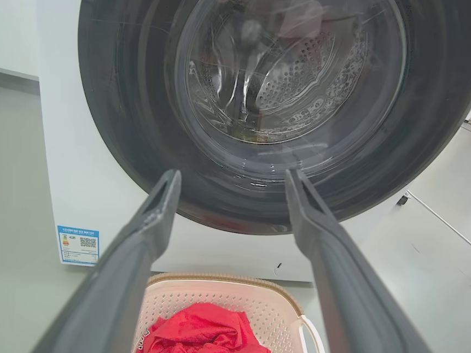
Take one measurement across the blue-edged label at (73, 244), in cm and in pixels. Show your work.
Physical size ≈ 7.2 cm
Edges: (59, 243), (98, 248)
Apparent size = √((98 - 59)² + (248 - 243)²) = 39 px
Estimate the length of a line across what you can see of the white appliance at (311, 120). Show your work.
Physical size ≈ 56.5 cm
Edges: (43, 120), (460, 120)
Apparent size = 460 - 43 = 417 px
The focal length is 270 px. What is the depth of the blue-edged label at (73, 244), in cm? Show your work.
Depth = focal length · physical size / apparent size = 270 · 7.2 / 39 = 49.8 cm
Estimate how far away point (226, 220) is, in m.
0.436
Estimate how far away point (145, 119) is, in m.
0.341
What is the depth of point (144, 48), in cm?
29.3
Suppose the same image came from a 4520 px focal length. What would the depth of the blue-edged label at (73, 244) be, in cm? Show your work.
Depth = focal length · physical size / apparent size = 4520 · 7.2 / 39 = 834.5 cm
